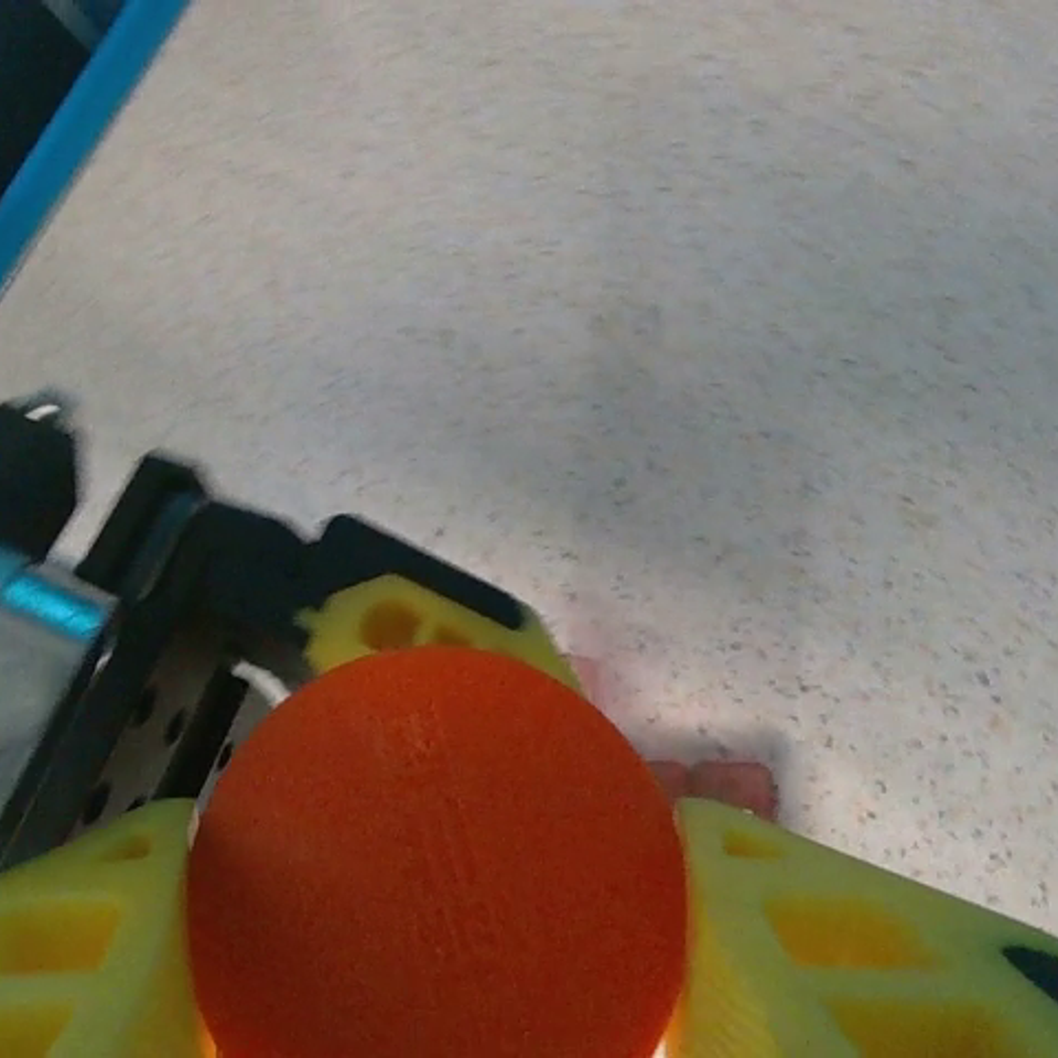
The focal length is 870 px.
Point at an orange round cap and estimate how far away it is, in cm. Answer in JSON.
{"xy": [437, 860], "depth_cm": 7.3}
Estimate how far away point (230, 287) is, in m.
0.509
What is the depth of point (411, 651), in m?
0.084
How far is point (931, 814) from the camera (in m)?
0.296
